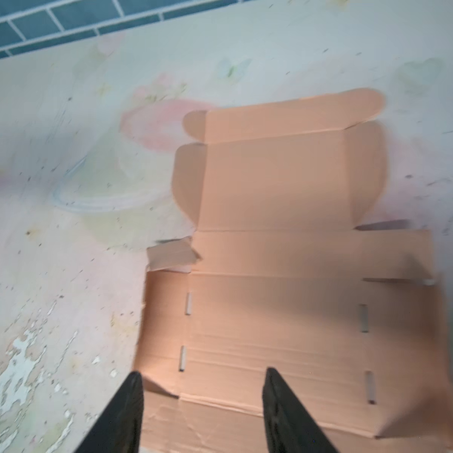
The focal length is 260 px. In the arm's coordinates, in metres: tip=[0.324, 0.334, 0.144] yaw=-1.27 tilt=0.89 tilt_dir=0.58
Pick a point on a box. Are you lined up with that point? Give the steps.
Box: pixel (297, 293)
Where the gripper would land if it went straight down: (248, 361)
Gap right in the picture ≈ 0.045 m
Gap up in the picture ≈ 0.050 m
Picture right, in the arm's axes = (cos(yaw), sin(yaw)) = (cos(-1.27), sin(-1.27)) = (0.296, -0.955)
Picture up, in the arm's axes = (-sin(yaw), cos(yaw)) = (0.955, 0.296)
Move = gap right × picture right + gap up × picture up = 0.045 × (0.296, -0.955) + 0.050 × (0.955, 0.296) = (0.061, -0.028) m
New position = tip + move = (0.324, 0.334) + (0.061, -0.028) = (0.385, 0.306) m
Length of the move = √(0.061² + (-0.028)²) = 0.067 m
Lined up (within 0.02 m)? 0.067 ≥ 0.02, so no
